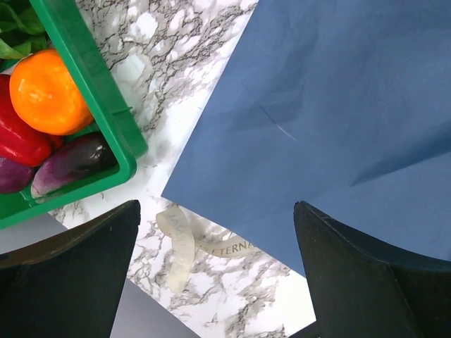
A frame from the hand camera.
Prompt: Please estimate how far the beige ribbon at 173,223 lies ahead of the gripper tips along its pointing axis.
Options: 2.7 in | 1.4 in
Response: 2.7 in

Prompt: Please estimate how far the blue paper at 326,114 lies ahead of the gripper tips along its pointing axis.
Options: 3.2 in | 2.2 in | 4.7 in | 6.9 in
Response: 4.7 in

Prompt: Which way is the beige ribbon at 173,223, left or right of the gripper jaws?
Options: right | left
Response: left

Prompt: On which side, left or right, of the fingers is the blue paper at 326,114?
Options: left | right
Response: right

